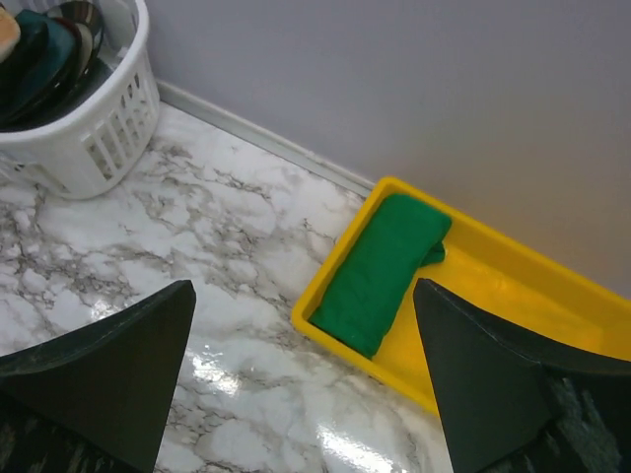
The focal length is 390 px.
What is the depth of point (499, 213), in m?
0.514
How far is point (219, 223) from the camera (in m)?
0.551
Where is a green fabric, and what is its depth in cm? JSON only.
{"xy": [404, 234], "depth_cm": 49.3}
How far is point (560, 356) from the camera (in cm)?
7.5
